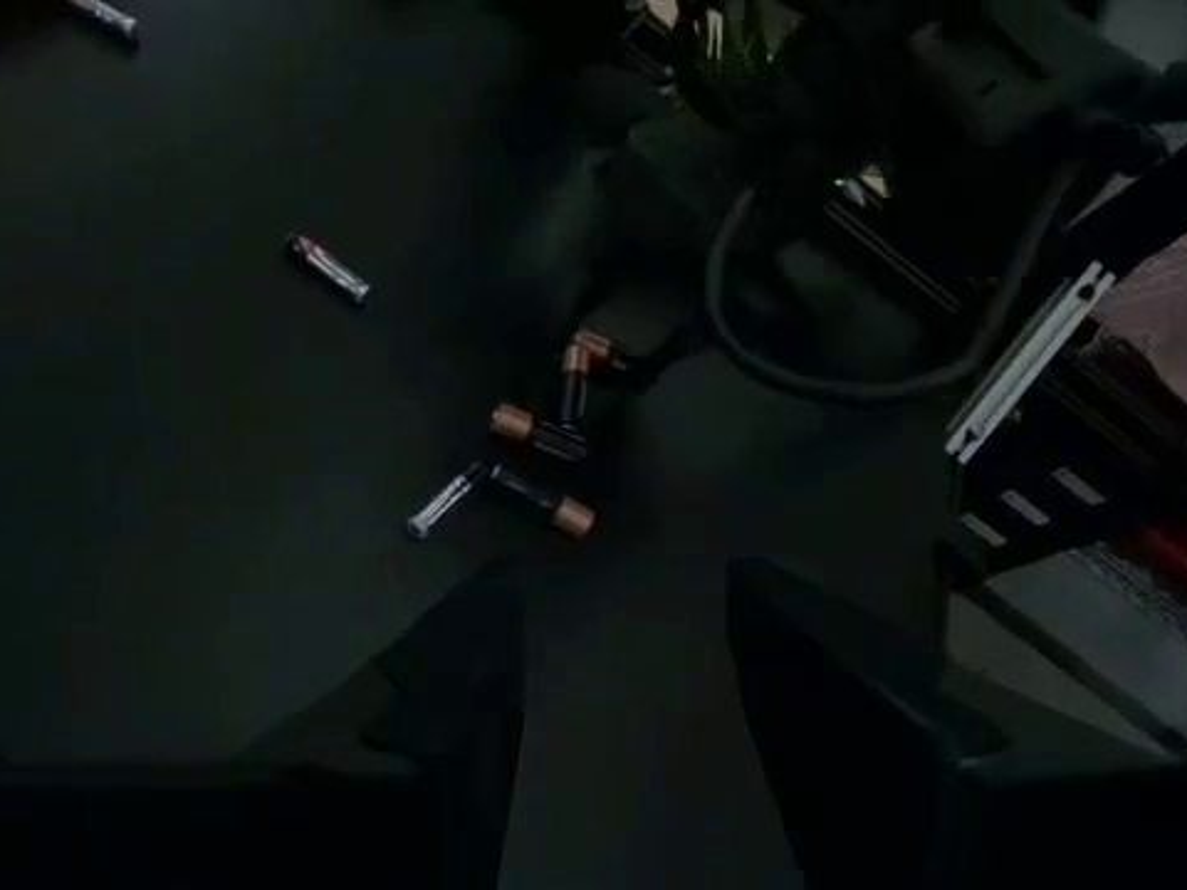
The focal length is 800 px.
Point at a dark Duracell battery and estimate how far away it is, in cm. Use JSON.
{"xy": [572, 517], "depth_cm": 35.5}
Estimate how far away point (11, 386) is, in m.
0.29
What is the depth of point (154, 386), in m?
0.31
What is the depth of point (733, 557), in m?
0.40
